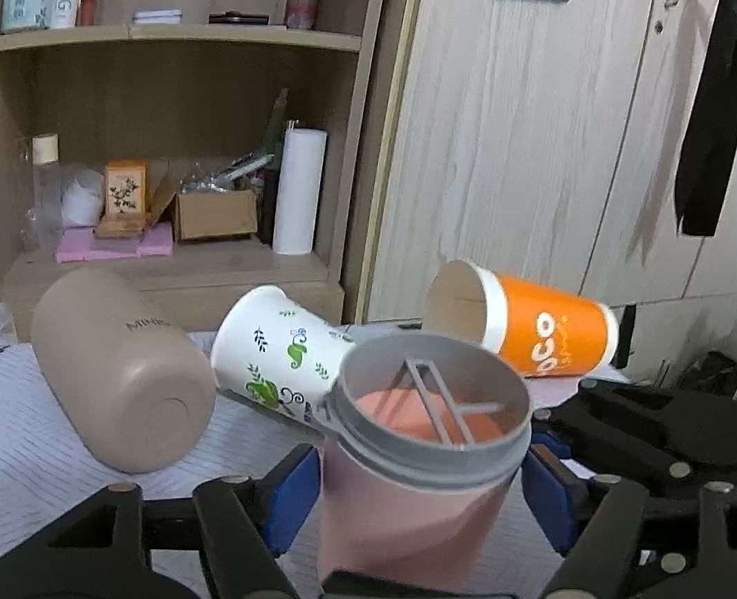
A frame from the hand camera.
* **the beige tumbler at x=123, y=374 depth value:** 208 millimetres
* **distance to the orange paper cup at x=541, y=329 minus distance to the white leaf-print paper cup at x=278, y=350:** 61 millimetres
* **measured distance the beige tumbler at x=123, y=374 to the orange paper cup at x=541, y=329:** 257 millimetres
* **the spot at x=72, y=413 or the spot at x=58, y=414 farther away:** the spot at x=58, y=414
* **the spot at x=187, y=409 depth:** 236 millimetres
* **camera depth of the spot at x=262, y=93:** 826 millimetres
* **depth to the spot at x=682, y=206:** 712 millimetres
